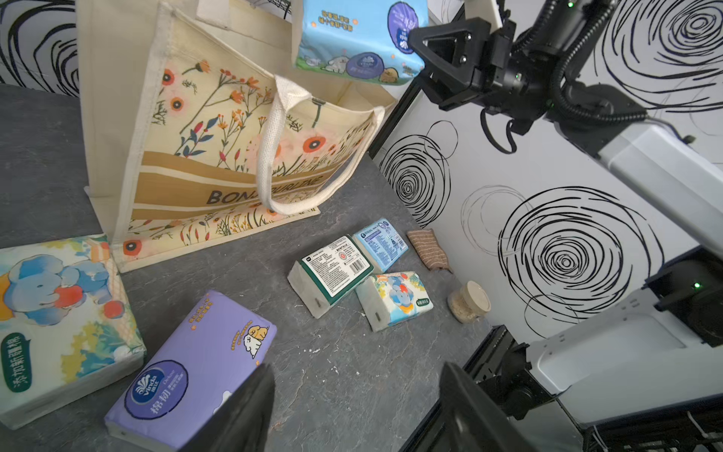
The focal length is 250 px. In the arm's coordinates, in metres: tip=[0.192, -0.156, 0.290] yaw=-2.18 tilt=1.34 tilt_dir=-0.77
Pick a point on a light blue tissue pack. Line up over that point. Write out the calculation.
Light blue tissue pack: at (350, 36)
Going straight down, the gripper lands: below the image
Gap right in the image ≈ -0.041 m
Gap up in the image ≈ 0.264 m
Image right, in the arm's axes = (cos(yaw), sin(yaw)) = (cos(-2.18), sin(-2.18)) = (-0.572, -0.820)
Image up, in the arm's axes = (-sin(yaw), cos(yaw)) = (0.820, -0.572)
Move = gap right × image right + gap up × image up = -0.041 × (-0.572, -0.820) + 0.264 × (0.820, -0.572) = (0.240, -0.117) m
Target = tip + move = (0.192, -0.156) + (0.240, -0.117) = (0.432, -0.273) m
Distance to move = √(0.240² + (-0.117)²) = 0.267 m
Lined up before moving (within 0.02 m)? 0.267 ≥ 0.02, so no
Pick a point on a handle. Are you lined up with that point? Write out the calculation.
Handle: at (290, 93)
Going straight down, the gripper lands: below the image
Gap right in the image ≈ -0.069 m
Gap up in the image ≈ 0.214 m
Image right, in the arm's axes = (cos(yaw), sin(yaw)) = (cos(-2.18), sin(-2.18)) = (-0.572, -0.820)
Image up, in the arm's axes = (-sin(yaw), cos(yaw)) = (0.820, -0.572)
Move = gap right × image right + gap up × image up = -0.069 × (-0.572, -0.820) + 0.214 × (0.820, -0.572) = (0.215, -0.066) m
Target = tip + move = (0.192, -0.156) + (0.215, -0.066) = (0.407, -0.222) m
Distance to move = √(0.215² + (-0.066)²) = 0.225 m
Lined up (within 0.02 m)? 0.225 ≥ 0.02, so no
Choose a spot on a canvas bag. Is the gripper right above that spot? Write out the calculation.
Canvas bag: at (234, 148)
Going straight down, the gripper lands: below the image
Gap right in the image ≈ -0.100 m
Gap up in the image ≈ 0.223 m
Image right, in the arm's axes = (cos(yaw), sin(yaw)) = (cos(-2.18), sin(-2.18)) = (-0.572, -0.820)
Image up, in the arm's axes = (-sin(yaw), cos(yaw)) = (0.820, -0.572)
Move = gap right × image right + gap up × image up = -0.100 × (-0.572, -0.820) + 0.223 × (0.820, -0.572) = (0.240, -0.046) m
Target = tip + move = (0.192, -0.156) + (0.240, -0.046) = (0.432, -0.202) m
Distance to move = √(0.240² + (-0.046)²) = 0.244 m
Lined up (within 0.02 m)? 0.244 ≥ 0.02, so no
